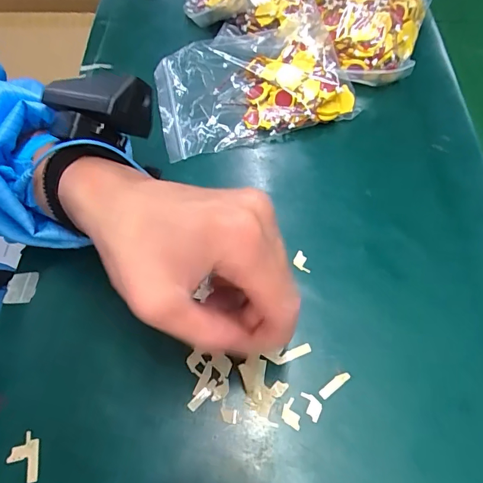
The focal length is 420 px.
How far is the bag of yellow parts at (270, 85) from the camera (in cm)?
38.1
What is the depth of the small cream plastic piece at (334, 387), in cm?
25.8
